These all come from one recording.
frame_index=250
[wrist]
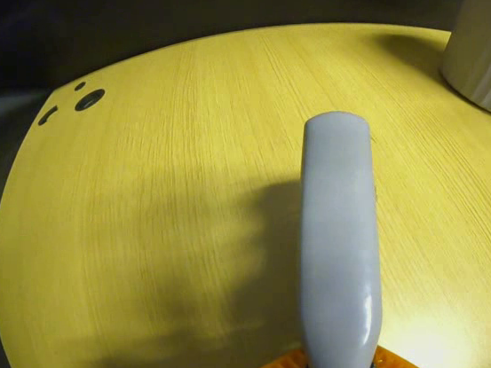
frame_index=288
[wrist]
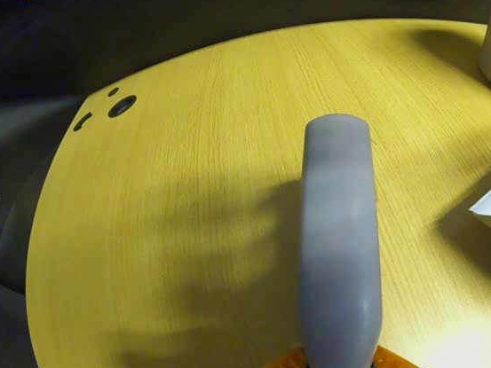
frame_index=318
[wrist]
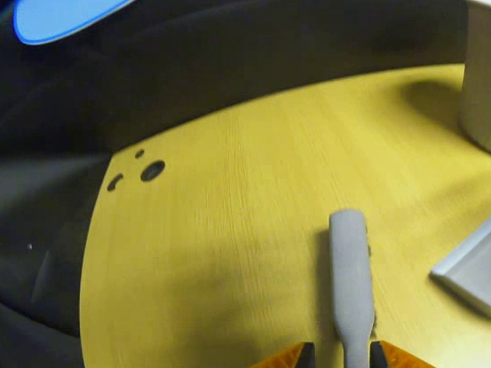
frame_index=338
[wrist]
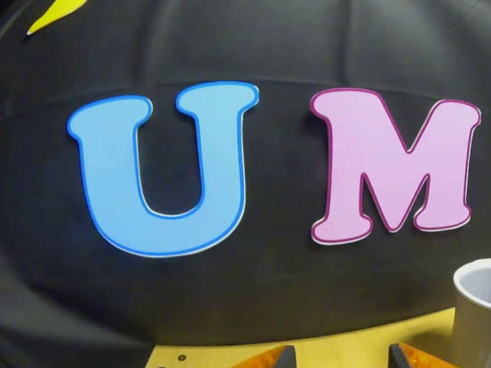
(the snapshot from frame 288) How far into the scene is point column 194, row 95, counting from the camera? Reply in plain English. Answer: Point column 194, row 95 lies at roughly 14.2 in from the camera.
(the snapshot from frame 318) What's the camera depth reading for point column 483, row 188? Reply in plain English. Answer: The z-distance from the camera to point column 483, row 188 is 10.9 in.
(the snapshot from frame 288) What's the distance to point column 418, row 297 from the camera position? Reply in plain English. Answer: The distance between the lens and point column 418, row 297 is 6.1 in.
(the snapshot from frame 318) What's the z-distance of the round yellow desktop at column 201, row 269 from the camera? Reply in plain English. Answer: The picture puts the round yellow desktop at column 201, row 269 at a depth of 13.4 in.
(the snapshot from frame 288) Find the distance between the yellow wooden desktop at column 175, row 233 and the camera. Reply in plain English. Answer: The distance from the camera to the yellow wooden desktop at column 175, row 233 is 9.8 in.
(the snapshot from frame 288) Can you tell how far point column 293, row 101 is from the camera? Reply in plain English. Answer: Looking through the camera, point column 293, row 101 is about 11.7 in away.
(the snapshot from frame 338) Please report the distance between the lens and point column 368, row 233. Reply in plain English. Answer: Point column 368, row 233 sits 17.7 in from the camera.
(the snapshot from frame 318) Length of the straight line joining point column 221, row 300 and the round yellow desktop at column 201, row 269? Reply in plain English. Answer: distance from point column 221, row 300 to the round yellow desktop at column 201, row 269 is roughly 2.2 in
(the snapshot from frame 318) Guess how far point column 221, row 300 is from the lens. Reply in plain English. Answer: In camera coordinates, point column 221, row 300 has a depth of 11.9 in.
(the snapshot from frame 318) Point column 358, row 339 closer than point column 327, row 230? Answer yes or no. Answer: yes
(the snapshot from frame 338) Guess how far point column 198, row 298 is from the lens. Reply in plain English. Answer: As far as I can tell, point column 198, row 298 is 19.1 in from the camera.
